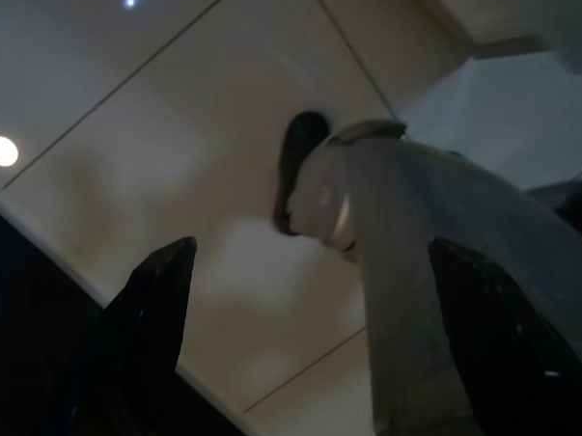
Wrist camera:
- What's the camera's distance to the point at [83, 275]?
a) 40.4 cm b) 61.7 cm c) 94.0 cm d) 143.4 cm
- b)
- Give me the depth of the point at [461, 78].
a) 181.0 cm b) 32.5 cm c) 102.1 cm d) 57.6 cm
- d)
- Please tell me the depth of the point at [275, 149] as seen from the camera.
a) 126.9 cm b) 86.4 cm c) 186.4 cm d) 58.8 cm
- d)
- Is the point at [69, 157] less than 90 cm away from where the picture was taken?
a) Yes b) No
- a)
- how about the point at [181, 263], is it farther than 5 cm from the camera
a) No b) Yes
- b)
